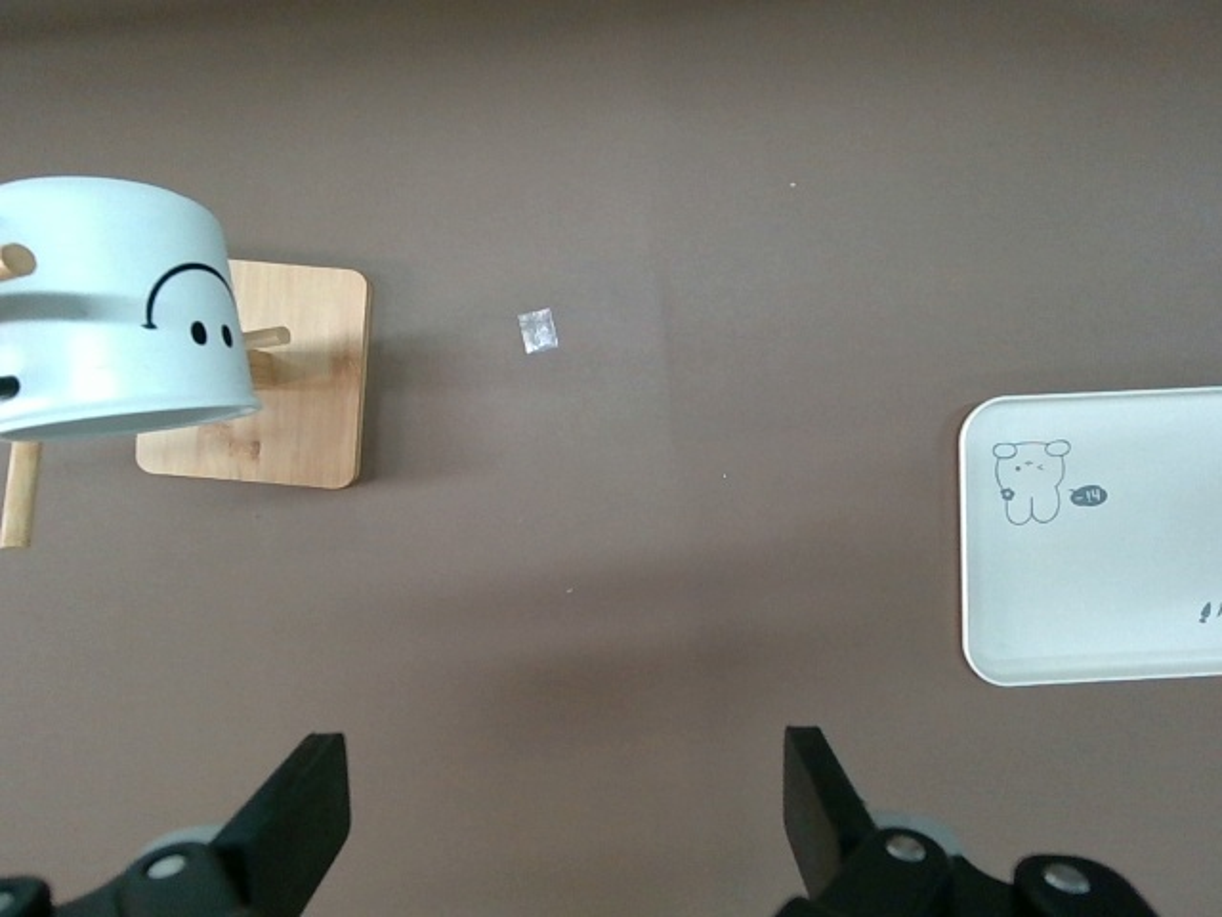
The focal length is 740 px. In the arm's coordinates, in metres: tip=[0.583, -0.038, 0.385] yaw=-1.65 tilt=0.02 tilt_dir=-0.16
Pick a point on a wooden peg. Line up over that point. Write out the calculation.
Wooden peg: pixel (27, 453)
Going straight down, the gripper lands at: (603, 514)
Gap right in the picture ~ -0.239 m
Gap up in the picture ~ 0.063 m
Picture right, in the arm's axes = (cos(yaw), sin(yaw)) = (cos(-1.65), sin(-1.65)) = (-0.079, -0.997)
Picture up, in the arm's axes = (-sin(yaw), cos(yaw)) = (0.997, -0.079)
Move = gap right * picture right + gap up * picture up = -0.239 * (-0.079, -0.997) + 0.063 * (0.997, -0.079) = (0.082, 0.233) m
Target = tip + move = (0.583, -0.038) + (0.082, 0.233) = (0.665, 0.195) m
Length of the move = sqrt(0.082**2 + 0.233**2) = 0.247 m
Lined up already (within 0.02 m)? 0.247 >= 0.02, so no
